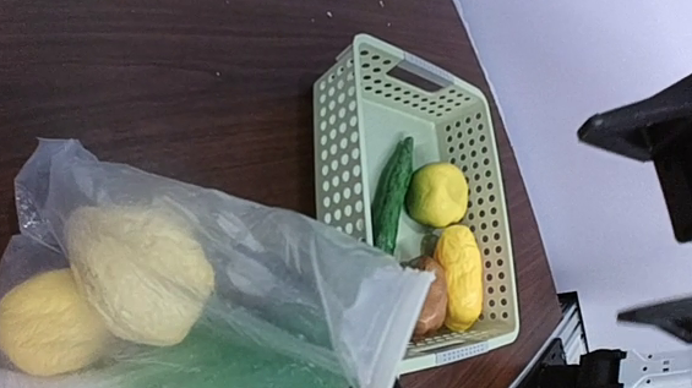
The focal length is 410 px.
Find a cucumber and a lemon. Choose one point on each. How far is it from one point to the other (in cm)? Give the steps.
Cucumber: pixel (394, 178), depth ≈ 43.0 cm
Lemon: pixel (436, 201), depth ≈ 43.0 cm
Difference in the image plane ≈ 5.0 cm
Depth difference = 43.0 - 43.0 = 0.0 cm
Straight-line distance = √(difference in the image plane² + depth difference²) = √(5.0² + 0.0²) = 5.0 cm
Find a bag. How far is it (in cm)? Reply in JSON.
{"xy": [169, 318], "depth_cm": 17.8}
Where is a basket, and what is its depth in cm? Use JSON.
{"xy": [381, 94], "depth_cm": 45.8}
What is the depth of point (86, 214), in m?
0.18
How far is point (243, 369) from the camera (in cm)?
20.1
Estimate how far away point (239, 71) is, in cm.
36.4
